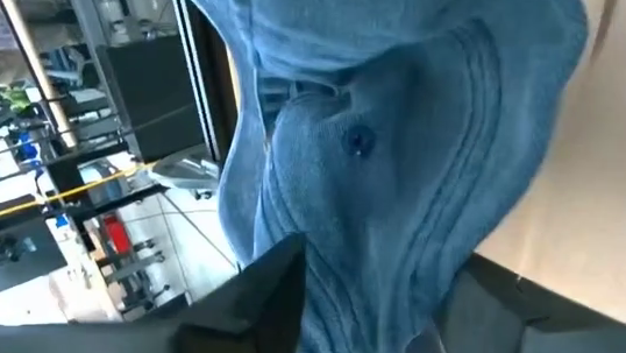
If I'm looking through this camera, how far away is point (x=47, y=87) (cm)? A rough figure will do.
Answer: roughly 266 centimetres
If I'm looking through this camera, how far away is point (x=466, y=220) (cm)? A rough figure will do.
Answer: roughly 8 centimetres
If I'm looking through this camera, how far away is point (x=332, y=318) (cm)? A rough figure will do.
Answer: roughly 9 centimetres
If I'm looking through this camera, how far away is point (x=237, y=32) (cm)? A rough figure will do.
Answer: roughly 9 centimetres
